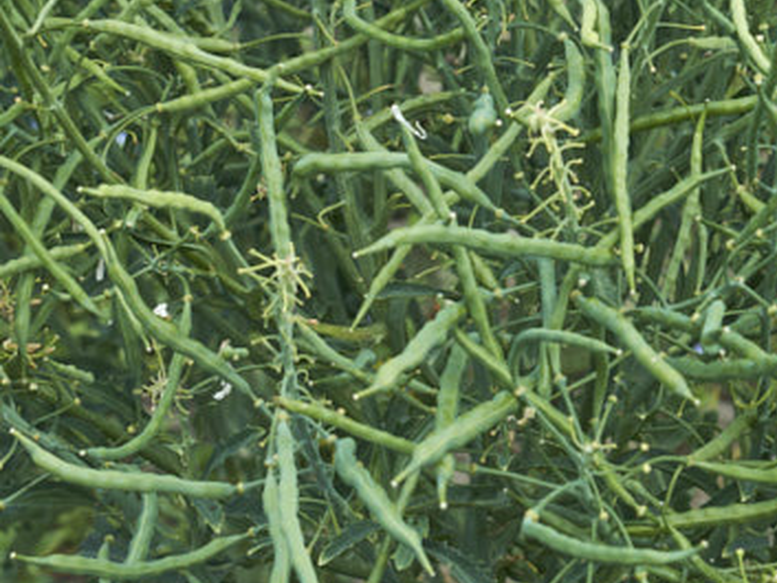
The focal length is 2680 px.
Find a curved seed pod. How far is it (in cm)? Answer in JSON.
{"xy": [377, 500], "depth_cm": 95.2}
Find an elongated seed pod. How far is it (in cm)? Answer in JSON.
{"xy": [296, 524], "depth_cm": 94.3}
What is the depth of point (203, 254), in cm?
115.0
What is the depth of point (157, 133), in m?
1.176
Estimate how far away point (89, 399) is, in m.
1.212
